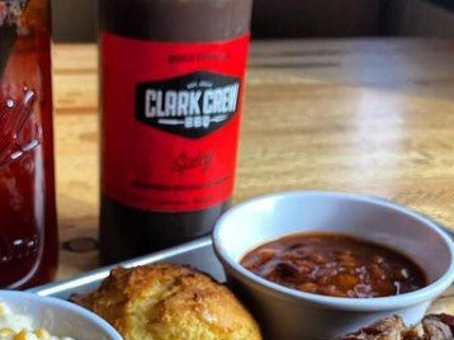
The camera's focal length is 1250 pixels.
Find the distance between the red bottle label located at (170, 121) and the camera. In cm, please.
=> Approx. 53.5 centimetres
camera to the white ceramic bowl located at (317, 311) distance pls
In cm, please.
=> Approx. 49.4 centimetres
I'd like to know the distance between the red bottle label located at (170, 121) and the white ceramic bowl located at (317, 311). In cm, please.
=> Approx. 10.9 centimetres
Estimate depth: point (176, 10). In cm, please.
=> Approx. 50.7 centimetres
